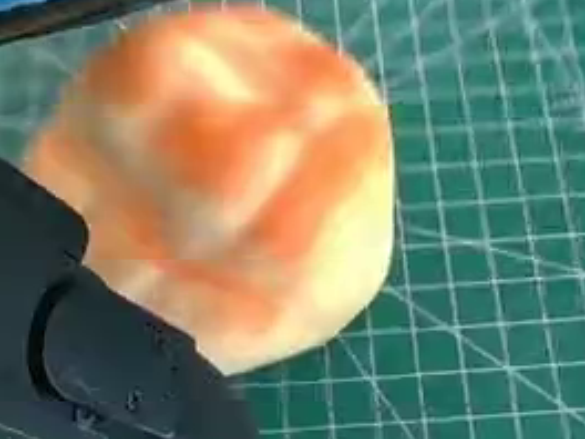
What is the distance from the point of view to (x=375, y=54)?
214mm

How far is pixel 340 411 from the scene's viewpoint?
182mm

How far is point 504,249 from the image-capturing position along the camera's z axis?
195 millimetres

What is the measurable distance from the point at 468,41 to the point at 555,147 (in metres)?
0.035

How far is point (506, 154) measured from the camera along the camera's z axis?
203 millimetres

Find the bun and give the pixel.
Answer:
(229, 185)

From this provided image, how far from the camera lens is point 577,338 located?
18.7 centimetres

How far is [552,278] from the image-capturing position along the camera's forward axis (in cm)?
19.2

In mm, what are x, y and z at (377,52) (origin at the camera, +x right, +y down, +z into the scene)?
(21, -41, 214)

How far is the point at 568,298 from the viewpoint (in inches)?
7.50

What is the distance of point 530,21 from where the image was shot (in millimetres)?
217

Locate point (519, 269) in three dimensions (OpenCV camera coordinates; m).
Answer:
(0.050, 0.011, 0.193)
